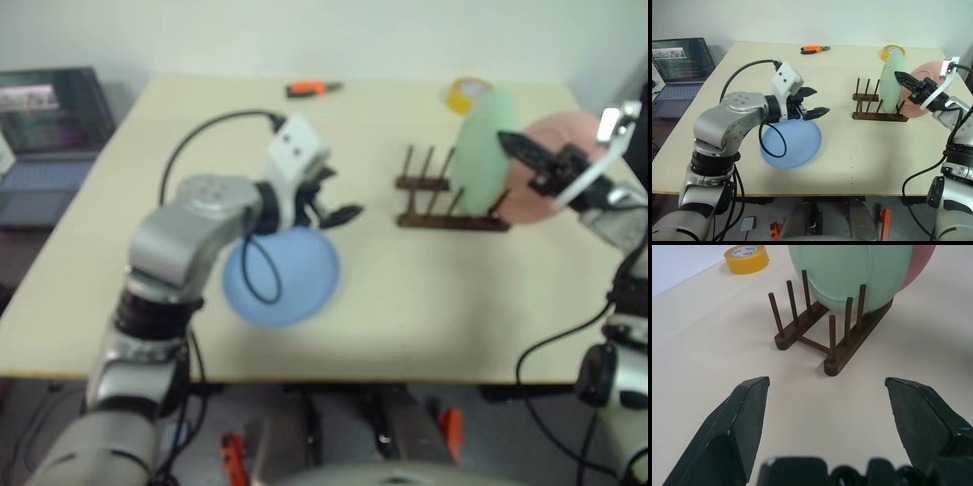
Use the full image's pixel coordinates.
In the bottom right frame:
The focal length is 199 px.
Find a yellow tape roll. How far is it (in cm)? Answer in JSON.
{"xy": [746, 258], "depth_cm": 47.9}
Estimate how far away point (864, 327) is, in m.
0.310
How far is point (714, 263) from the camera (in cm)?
55.6
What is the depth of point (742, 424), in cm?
6.6
